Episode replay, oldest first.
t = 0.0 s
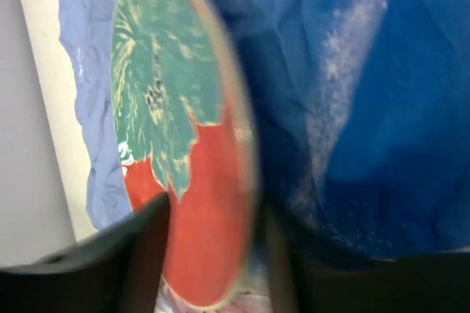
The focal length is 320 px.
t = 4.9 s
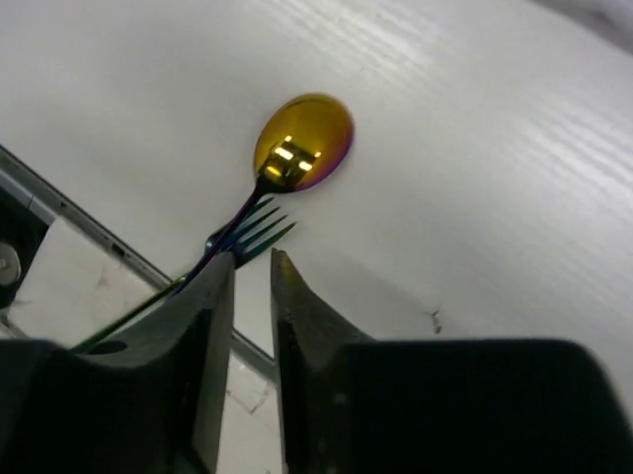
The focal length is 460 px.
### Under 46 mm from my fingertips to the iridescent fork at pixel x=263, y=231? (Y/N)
N

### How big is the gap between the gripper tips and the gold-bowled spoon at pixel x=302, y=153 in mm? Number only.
83

